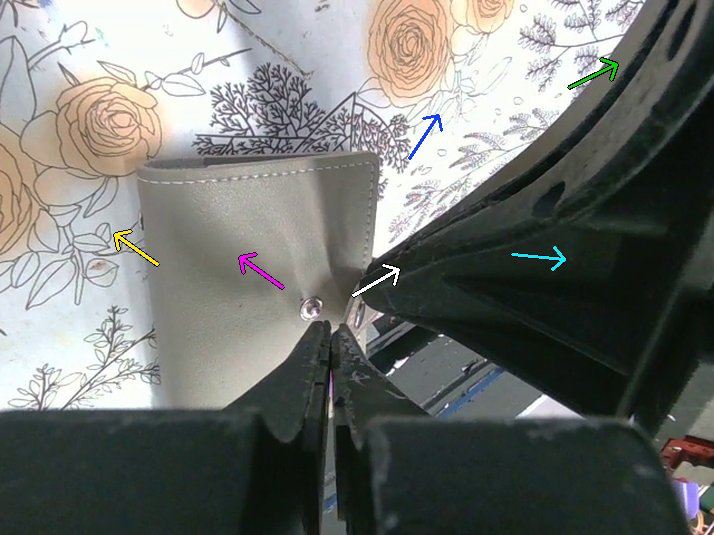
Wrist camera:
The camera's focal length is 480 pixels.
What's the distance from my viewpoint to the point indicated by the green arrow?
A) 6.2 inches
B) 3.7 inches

B

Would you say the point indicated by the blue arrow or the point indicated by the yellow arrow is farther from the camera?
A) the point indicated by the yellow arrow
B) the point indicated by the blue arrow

B

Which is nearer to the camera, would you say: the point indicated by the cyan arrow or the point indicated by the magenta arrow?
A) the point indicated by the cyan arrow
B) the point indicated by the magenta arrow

A

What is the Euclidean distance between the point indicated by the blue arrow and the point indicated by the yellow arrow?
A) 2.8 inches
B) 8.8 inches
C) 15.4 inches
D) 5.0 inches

D

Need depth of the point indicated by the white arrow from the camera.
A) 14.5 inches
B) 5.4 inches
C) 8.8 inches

B

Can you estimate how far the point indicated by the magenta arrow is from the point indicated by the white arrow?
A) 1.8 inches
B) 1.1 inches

A

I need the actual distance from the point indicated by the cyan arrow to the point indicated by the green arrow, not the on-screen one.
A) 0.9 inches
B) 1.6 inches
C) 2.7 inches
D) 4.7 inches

B

